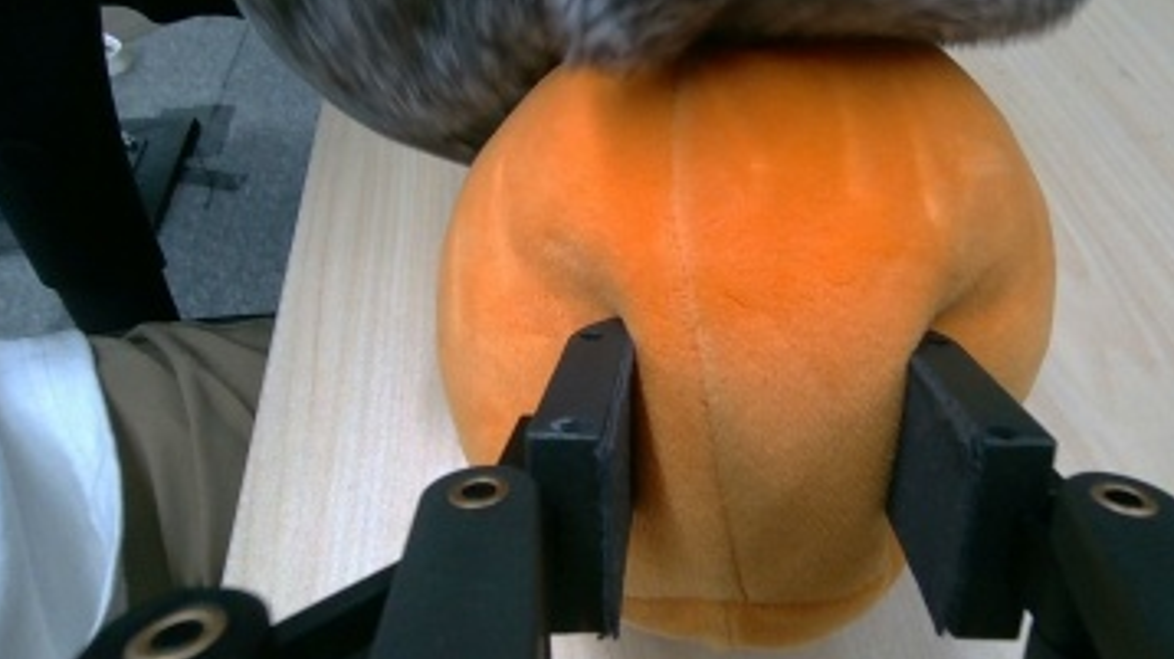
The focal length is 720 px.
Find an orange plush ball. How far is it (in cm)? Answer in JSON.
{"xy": [765, 198], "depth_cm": 8.3}
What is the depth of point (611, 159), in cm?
8.6
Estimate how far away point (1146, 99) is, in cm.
30.9
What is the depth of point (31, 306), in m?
1.007
